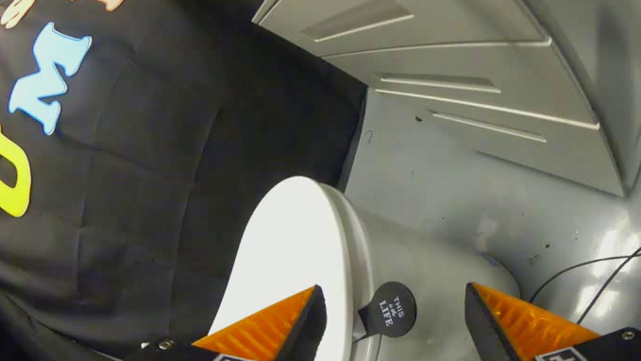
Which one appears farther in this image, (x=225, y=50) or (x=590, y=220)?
(x=225, y=50)

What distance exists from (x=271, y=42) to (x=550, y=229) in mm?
1110

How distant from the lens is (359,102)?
4.357 ft

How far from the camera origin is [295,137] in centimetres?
116.3

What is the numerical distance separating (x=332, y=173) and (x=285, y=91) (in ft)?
1.378

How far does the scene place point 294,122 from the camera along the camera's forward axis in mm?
1152

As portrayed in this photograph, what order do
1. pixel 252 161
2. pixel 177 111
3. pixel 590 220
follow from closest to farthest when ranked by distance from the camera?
pixel 590 220 → pixel 177 111 → pixel 252 161

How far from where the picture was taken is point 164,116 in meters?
0.924

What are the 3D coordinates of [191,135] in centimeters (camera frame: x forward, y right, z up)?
(97.6, -44.5, 16.0)

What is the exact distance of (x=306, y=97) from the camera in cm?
116.9

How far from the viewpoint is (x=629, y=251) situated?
0.252m

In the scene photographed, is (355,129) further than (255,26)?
Yes

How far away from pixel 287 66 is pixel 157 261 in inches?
37.07

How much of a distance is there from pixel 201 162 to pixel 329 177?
51.8 cm

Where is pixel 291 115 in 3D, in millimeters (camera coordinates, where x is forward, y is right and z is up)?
(1141, -117, 274)

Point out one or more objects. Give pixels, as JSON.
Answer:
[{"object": "round black disc", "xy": [390, 308]}, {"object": "toilet lid", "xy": [285, 253]}]

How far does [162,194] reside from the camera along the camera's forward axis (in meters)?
0.956

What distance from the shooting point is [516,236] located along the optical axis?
0.442m
